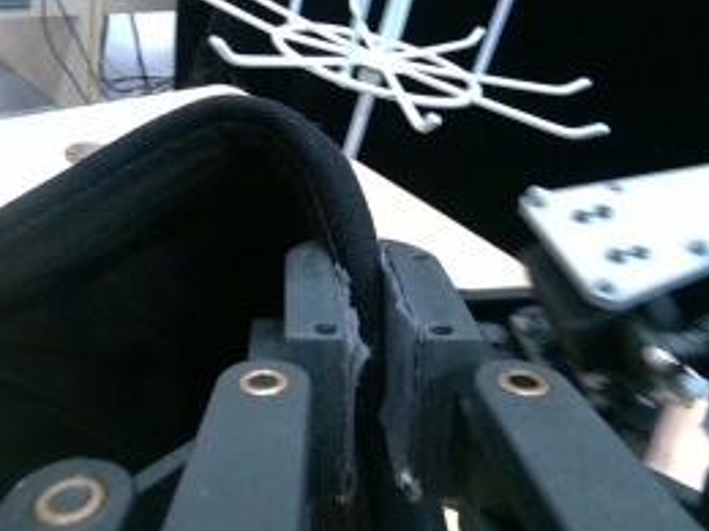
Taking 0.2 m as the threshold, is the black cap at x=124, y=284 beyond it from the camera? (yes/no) No
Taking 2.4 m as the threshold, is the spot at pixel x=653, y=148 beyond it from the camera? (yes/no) No
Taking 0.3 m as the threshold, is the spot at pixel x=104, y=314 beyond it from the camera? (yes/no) No
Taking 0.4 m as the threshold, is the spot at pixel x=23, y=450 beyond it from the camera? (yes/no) No
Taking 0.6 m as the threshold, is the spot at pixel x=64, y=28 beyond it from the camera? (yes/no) Yes
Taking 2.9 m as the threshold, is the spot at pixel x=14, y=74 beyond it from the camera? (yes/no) No
